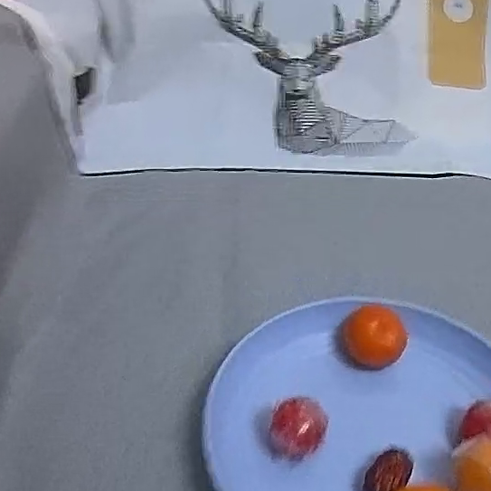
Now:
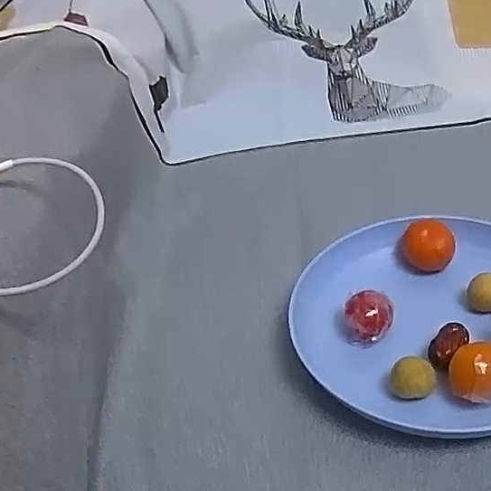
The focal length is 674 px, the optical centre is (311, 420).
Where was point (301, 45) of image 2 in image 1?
[254, 52]
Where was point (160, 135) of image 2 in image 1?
[77, 137]
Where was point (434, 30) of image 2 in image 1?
[406, 58]
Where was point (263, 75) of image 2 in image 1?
[205, 79]
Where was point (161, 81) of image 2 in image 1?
[88, 72]
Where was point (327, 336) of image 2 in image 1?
[247, 446]
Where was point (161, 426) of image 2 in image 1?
out of view
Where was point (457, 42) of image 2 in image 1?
[430, 77]
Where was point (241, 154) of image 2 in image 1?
[166, 173]
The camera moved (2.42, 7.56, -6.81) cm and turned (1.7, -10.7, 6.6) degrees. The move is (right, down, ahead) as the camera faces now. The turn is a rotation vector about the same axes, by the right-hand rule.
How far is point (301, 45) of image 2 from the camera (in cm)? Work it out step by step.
In image 1: (254, 52)
Lens distortion: too large to triangulate
Depth by eye ~ 62.9 cm
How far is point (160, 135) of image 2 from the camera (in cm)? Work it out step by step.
In image 1: (77, 137)
Lens distortion: too large to triangulate
Depth by eye ~ 58.7 cm
